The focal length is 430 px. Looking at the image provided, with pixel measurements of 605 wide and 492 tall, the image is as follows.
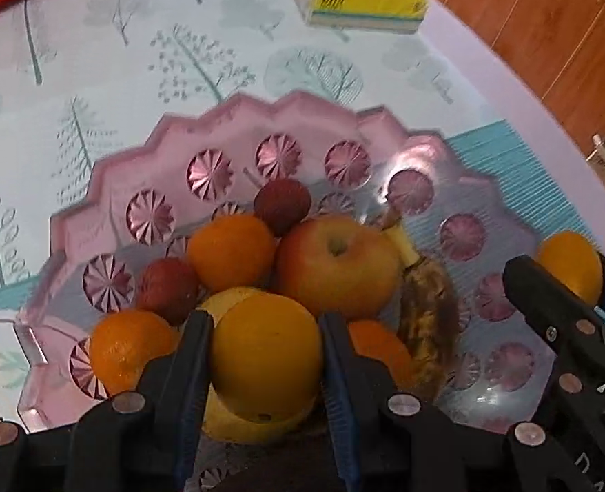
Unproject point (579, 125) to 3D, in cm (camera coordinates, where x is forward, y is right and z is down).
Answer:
(144.6, 117.1, -46.9)

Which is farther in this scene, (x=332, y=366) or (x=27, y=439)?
(x=332, y=366)

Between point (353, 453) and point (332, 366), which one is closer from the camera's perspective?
point (353, 453)

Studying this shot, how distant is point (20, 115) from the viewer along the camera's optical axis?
0.902 feet

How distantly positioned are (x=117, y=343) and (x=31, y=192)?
0.535ft

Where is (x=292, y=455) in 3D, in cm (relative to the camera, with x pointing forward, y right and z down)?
(15.1, -0.2, 8.1)

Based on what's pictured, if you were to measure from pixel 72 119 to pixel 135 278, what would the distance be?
0.168 meters

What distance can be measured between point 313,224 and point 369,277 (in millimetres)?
41

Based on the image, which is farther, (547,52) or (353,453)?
(547,52)

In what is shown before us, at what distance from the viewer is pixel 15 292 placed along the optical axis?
0.215m

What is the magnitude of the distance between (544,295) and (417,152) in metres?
0.146

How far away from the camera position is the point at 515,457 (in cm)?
6.3

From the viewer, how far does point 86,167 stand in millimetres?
267

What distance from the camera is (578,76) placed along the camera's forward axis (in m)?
1.357

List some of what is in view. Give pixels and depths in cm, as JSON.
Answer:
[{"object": "orange", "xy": [264, 354], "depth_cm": 9.7}, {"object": "scalloped pink tray", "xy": [122, 170], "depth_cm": 19.6}, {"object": "spotted banana", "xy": [431, 312], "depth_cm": 21.3}, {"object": "apple", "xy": [339, 264], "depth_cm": 20.2}]

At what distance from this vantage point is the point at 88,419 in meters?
0.066

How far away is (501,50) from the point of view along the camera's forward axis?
1641mm

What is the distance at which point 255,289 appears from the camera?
0.675 feet
